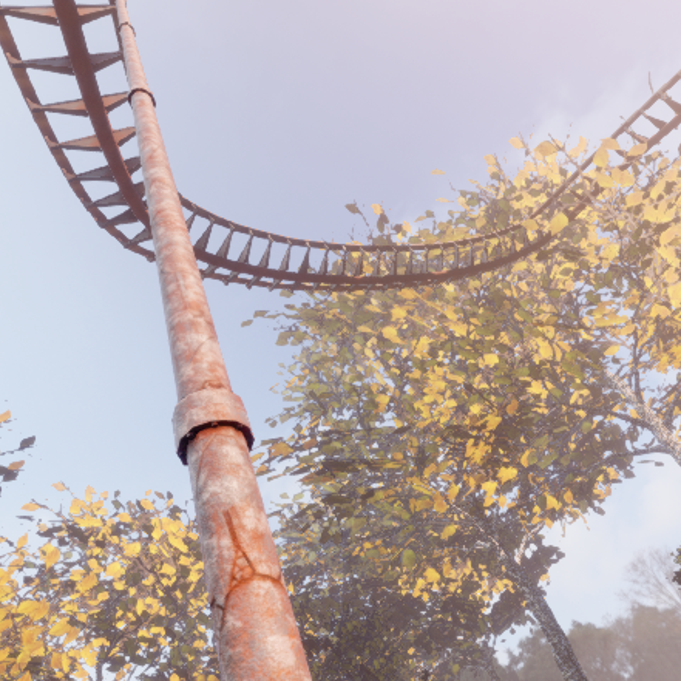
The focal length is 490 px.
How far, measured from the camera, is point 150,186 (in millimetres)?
2806

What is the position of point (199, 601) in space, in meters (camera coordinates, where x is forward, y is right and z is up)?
(45.88, -12.86, -24.50)

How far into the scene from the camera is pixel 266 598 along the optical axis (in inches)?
38.8

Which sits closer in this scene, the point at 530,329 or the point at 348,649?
the point at 530,329

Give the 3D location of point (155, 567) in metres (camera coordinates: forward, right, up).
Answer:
(44.67, -16.27, -20.47)

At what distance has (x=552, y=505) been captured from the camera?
30027 mm

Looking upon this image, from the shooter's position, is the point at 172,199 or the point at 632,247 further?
the point at 632,247

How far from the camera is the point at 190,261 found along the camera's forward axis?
7.08 ft

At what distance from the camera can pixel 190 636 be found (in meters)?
44.3

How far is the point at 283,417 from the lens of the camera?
42.4 metres

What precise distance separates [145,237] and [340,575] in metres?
37.2

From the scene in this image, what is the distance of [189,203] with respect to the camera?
16.5 metres

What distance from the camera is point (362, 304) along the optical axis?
126 ft

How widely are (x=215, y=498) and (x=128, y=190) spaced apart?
13.8 m

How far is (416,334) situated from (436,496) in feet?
32.1

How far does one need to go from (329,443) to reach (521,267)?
54.0 feet

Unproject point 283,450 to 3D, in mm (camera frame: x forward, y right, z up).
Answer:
(29828, -3273, -6725)

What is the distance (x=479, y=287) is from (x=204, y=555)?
32968 mm

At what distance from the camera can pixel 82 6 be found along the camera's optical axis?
10.5 meters

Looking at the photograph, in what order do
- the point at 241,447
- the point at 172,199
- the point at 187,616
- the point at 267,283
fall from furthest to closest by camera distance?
the point at 187,616
the point at 267,283
the point at 172,199
the point at 241,447

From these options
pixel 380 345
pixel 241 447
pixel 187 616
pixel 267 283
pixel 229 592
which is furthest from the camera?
pixel 187 616

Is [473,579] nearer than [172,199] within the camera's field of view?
No

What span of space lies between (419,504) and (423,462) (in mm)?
3178
